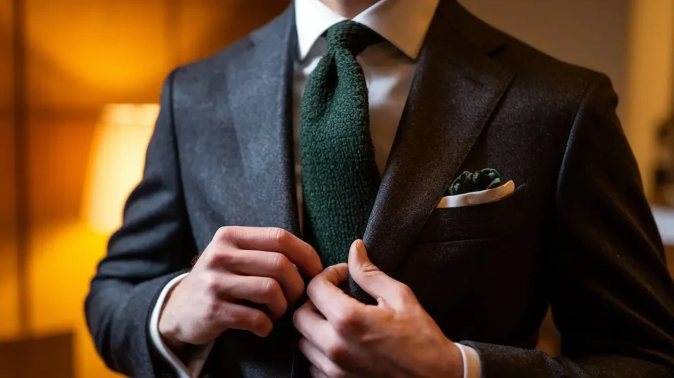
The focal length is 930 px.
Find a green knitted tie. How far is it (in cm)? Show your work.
Position in the image: (337, 145)
Opposite edges: (334, 263), (345, 20)
Span in the image = sqrt((345 - 334)^2 + (263 - 20)^2) = 243 px
True span ≈ 25.8 cm
Depth = focal length * true span / span in the image = 930 * 25.8 / 243 = 98.7 cm
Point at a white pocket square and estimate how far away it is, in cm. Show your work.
Position in the image: (478, 197)
Opposite edges: (437, 206), (514, 188)
Span in the image = sqrt((514 - 437)^2 + (206 - 188)^2) = 79 px
True span ≈ 8.3 cm
Depth = focal length * true span / span in the image = 930 * 8.3 / 79 = 97.7 cm
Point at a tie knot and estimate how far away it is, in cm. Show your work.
Position in the image: (351, 37)
Opposite edges: (328, 35), (383, 39)
Span in the image = sqrt((383 - 328)^2 + (39 - 35)^2) = 55 px
True span ≈ 6.1 cm
Depth = focal length * true span / span in the image = 930 * 6.1 / 55 = 103.1 cm
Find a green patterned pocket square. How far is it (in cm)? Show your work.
Position in the image: (474, 182)
Opposite edges: (447, 189), (500, 176)
Span in the image = sqrt((500 - 447)^2 + (189 - 176)^2) = 55 px
True span ≈ 5.7 cm
Depth = focal length * true span / span in the image = 930 * 5.7 / 55 = 96.4 cm
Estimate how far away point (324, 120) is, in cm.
98.8
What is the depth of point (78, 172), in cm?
175.0
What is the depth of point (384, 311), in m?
0.888
